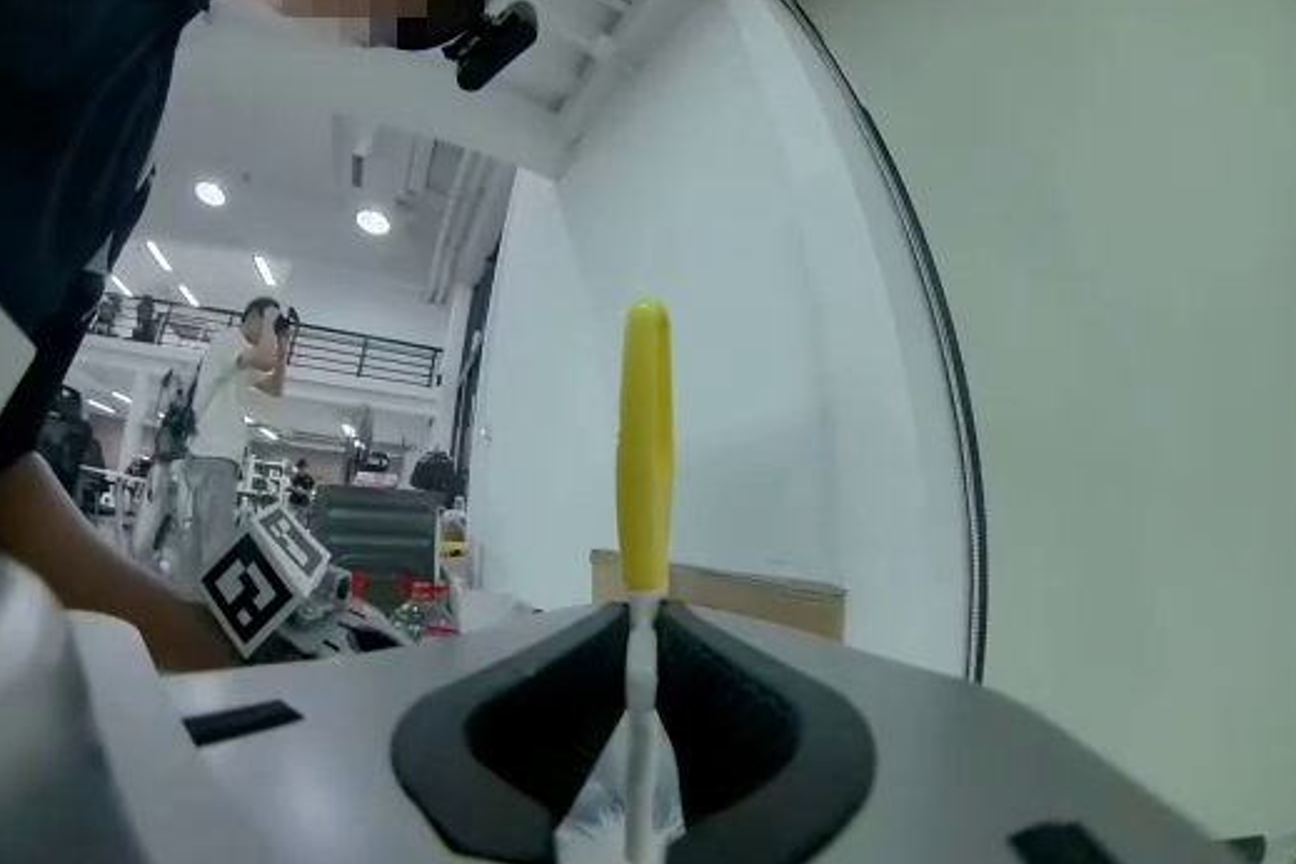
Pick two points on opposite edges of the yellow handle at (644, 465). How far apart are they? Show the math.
Actual span: about 8.8 cm
Endpoints: (644, 300), (644, 593)
Span in the image = 593 - 300 = 293 px
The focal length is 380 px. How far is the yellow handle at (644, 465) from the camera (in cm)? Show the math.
Depth = focal length * actual span / span in the image = 380 * 8.8 / 293 = 11.4 cm
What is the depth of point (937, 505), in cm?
34.3
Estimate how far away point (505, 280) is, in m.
2.25
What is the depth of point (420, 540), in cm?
126.5
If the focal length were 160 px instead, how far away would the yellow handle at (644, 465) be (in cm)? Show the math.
Depth = focal length * actual span / span in the image = 160 * 8.8 / 293 = 4.8 cm
